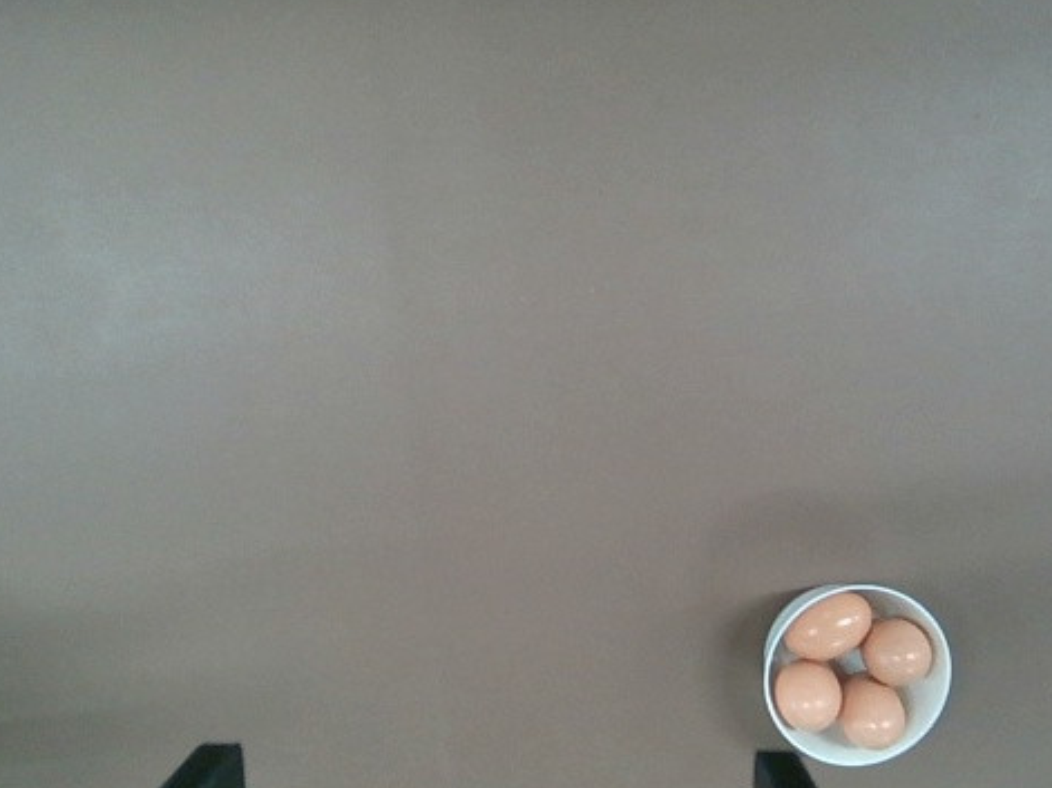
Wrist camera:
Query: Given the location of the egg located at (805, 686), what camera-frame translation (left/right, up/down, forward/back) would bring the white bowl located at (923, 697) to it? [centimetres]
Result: left 8.1, up 1.2 and back 1.7
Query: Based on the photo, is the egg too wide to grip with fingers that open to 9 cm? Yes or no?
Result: No
